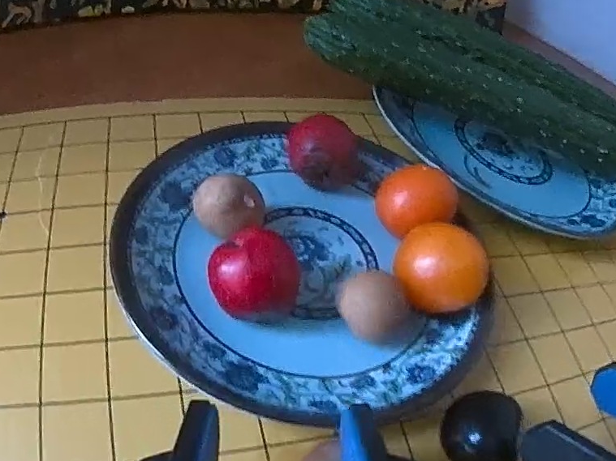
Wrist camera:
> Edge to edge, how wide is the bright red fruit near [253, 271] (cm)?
I'd put it at 2.9 cm.
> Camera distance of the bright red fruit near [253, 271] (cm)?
About 15.3 cm from the camera.
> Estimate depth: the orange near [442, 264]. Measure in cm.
The depth is 16.4 cm.
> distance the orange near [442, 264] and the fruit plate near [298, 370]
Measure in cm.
Straight line: 6.1 cm.
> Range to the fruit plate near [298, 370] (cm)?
Maybe 16.2 cm.
